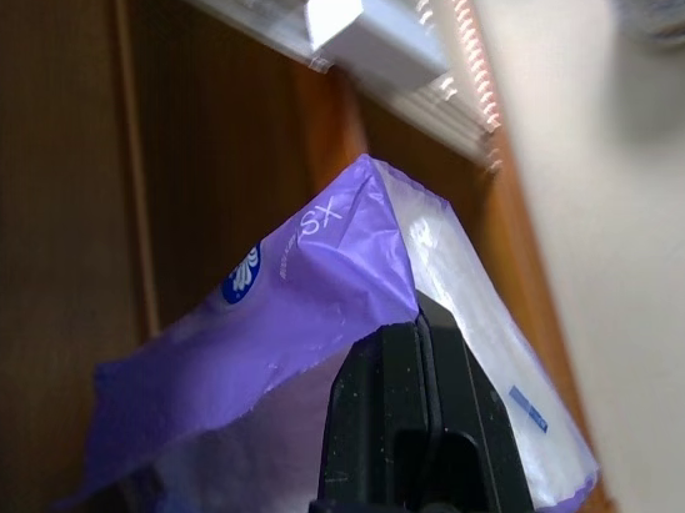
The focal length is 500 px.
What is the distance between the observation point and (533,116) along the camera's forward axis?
11.51 inches

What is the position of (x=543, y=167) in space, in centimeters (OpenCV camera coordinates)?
(11.9, -5.3, 28.8)

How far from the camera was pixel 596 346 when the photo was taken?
0.875ft

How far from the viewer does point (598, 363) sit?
266mm

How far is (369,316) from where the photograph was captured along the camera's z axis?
0.306 feet

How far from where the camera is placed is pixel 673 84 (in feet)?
0.777

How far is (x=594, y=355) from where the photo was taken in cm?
26.7

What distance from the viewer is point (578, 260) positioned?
274 millimetres

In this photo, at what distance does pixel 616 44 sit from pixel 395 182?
209 mm

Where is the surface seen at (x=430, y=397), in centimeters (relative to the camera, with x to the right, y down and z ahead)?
(1.3, 2.1, 7.3)

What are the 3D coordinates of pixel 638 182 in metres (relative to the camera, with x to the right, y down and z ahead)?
(0.155, -0.039, 0.251)

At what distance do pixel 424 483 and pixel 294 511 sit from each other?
0.051 metres

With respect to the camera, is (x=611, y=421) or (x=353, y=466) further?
(x=611, y=421)

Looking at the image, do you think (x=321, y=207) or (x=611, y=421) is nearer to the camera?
(x=321, y=207)

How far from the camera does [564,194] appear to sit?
11.01 inches

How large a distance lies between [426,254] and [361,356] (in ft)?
0.147

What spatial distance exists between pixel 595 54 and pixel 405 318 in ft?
0.819

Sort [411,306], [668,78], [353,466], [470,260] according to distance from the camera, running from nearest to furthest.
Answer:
1. [353,466]
2. [411,306]
3. [470,260]
4. [668,78]

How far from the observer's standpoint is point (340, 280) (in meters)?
0.101

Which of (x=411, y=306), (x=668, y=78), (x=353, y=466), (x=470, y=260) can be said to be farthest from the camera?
(x=668, y=78)

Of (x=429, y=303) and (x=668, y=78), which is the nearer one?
(x=429, y=303)

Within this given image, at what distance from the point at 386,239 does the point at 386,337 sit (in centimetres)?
2.7
